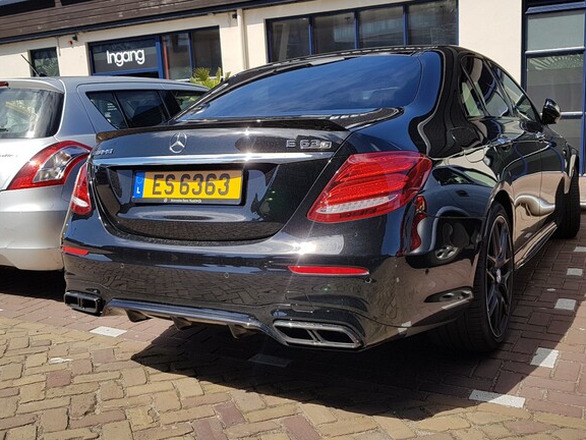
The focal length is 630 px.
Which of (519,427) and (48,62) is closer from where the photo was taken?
(519,427)

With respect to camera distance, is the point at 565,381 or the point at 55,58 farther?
the point at 55,58

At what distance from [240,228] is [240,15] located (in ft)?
32.7

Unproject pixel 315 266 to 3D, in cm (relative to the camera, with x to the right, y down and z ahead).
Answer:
(9, 18, 238)

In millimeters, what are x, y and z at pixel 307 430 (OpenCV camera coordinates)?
(60, 857, 2556)

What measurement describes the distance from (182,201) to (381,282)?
935mm

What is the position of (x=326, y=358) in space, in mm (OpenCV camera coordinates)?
(172, 718, 3261)

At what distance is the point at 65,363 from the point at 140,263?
1.02 meters

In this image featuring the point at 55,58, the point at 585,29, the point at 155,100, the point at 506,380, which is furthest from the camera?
the point at 55,58

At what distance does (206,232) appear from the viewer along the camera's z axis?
104 inches

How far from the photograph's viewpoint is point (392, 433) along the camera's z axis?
2.49 m

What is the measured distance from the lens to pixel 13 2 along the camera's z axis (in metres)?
14.9

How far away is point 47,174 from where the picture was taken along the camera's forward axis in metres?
4.10

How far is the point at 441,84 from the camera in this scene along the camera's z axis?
313 cm

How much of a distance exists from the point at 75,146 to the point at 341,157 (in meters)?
2.47

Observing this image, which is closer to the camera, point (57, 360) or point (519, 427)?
point (519, 427)

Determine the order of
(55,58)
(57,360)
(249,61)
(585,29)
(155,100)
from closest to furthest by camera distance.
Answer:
(57,360)
(155,100)
(585,29)
(249,61)
(55,58)

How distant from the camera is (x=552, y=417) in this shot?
8.33ft

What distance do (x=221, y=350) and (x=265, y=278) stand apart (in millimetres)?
1132

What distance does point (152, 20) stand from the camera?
42.0ft

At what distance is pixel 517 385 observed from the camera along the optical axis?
9.31 ft

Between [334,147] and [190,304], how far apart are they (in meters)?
0.90

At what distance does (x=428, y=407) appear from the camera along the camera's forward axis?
8.83 ft
